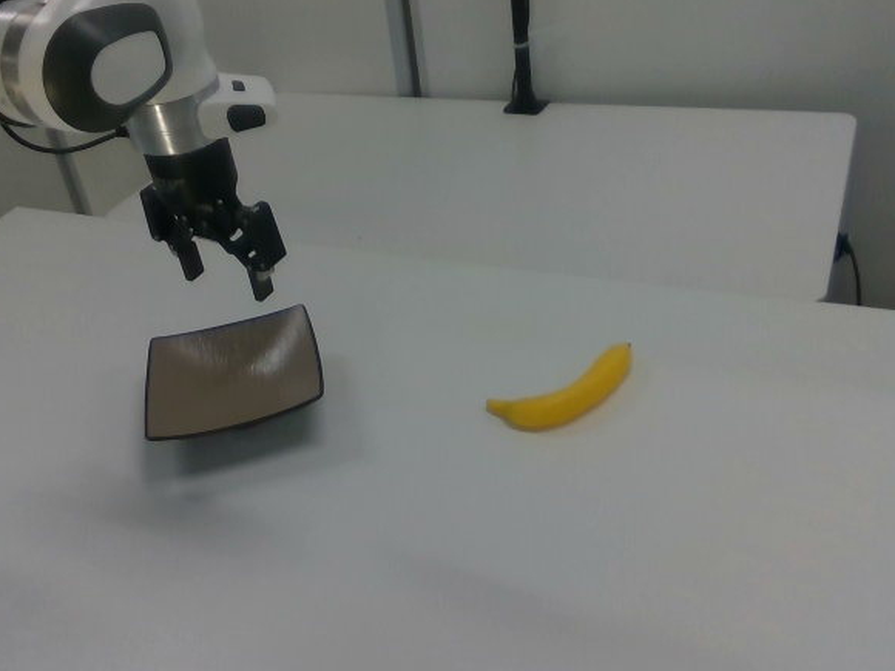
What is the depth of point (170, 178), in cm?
81.9
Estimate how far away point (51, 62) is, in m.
0.662
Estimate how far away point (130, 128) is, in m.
0.798
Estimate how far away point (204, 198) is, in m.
0.832
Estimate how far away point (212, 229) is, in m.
0.859
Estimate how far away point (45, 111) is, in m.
0.685
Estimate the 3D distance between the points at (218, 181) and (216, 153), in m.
0.026
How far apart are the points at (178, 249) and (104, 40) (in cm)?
29.1
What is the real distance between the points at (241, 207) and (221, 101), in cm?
10.4
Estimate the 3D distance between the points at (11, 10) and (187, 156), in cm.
18.3
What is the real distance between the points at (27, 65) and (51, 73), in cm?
2.2
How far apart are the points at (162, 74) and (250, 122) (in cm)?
10.1
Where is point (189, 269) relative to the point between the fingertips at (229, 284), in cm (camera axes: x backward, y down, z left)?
-0.9, -1.6, 4.2
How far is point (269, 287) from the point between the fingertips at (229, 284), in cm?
5.6
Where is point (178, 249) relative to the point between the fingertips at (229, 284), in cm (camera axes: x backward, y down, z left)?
0.2, -3.5, 5.0
